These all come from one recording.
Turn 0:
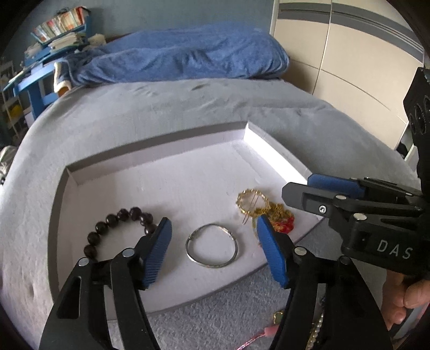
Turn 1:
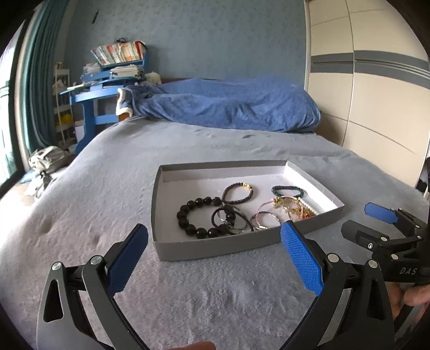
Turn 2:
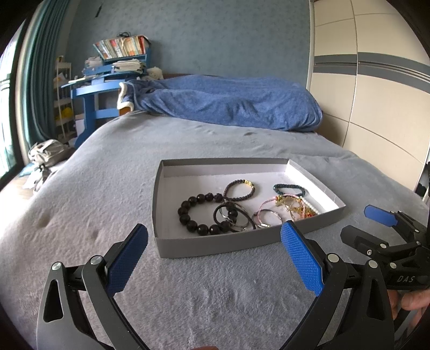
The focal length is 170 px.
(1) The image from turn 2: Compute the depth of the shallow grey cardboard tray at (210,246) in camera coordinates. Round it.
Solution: Around 16 centimetres
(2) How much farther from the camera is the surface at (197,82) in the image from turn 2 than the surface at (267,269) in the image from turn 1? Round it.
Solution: 94 centimetres
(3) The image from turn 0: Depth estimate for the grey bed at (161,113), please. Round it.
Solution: Around 35 centimetres
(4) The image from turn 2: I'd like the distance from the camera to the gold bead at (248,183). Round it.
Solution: Around 31 centimetres
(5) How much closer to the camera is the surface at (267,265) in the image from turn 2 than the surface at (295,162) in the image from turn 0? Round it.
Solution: 4 centimetres
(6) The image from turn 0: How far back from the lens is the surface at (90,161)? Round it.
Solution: Around 17 centimetres
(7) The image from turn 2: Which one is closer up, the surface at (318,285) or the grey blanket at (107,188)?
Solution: The surface at (318,285)
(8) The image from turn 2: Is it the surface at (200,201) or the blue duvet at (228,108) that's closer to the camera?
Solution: The surface at (200,201)
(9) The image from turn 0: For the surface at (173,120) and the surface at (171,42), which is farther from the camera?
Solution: The surface at (171,42)
